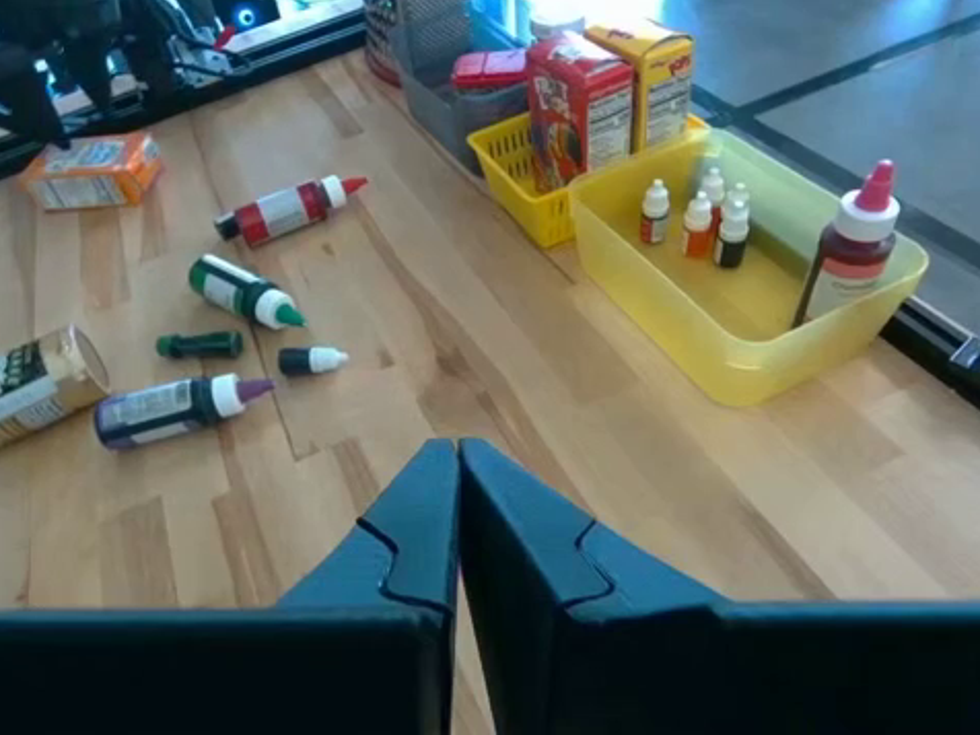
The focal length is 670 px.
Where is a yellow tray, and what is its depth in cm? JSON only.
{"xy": [766, 357], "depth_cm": 34.6}
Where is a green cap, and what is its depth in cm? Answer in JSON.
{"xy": [287, 313], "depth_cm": 49.0}
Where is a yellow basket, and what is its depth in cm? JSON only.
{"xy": [501, 145], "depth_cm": 54.3}
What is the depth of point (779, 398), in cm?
38.9
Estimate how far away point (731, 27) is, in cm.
244.7
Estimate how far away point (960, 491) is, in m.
0.334
